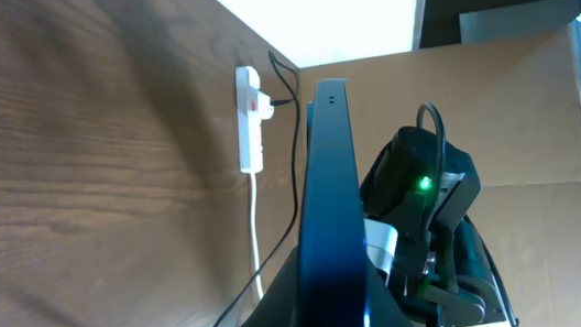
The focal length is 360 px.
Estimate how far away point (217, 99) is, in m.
0.618
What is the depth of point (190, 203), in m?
0.518
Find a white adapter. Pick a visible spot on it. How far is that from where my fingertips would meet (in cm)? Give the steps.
Where the fingertips would meet: at (318, 266), depth ≈ 9.5 cm
White adapter: at (254, 108), depth ≈ 67.9 cm
Forward = object depth - fingertip depth = 67.9 - 9.5 = 58.4 cm
Right of the fingertips ≈ -12.7 cm
Down from the fingertips ≈ -9.4 cm
Total distance = √(forward² + right² + down²) = √(58.4² + (-12.7)² + (-9.4)²) = 60.5 cm
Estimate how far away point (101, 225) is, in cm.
36.0
